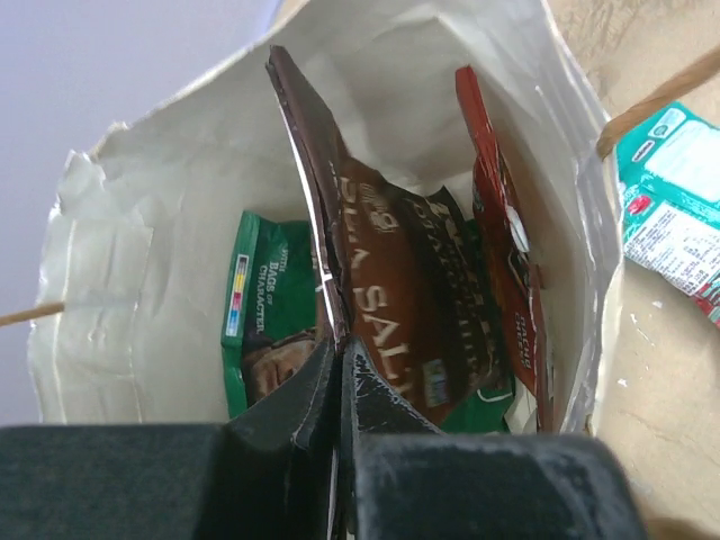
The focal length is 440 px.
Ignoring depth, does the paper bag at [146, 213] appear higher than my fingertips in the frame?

Yes.

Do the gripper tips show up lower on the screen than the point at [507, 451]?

No.

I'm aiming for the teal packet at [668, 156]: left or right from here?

To center on the teal packet at [668, 156], the arm must translate right.

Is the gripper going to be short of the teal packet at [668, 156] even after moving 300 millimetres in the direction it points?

No.

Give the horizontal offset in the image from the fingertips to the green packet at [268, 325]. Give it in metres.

The left-right offset of the green packet at [268, 325] with respect to the end effector is 0.060 metres to the left.

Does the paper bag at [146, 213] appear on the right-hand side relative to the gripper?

No.

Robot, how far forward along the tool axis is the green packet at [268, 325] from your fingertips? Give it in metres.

Projected onto the approach axis, the distance from the fingertips to the green packet at [268, 325] comes to 0.102 metres.

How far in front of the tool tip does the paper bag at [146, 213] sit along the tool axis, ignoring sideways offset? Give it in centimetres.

The along-axis distance from the fingertips to the paper bag at [146, 213] works out to 9.5 centimetres.

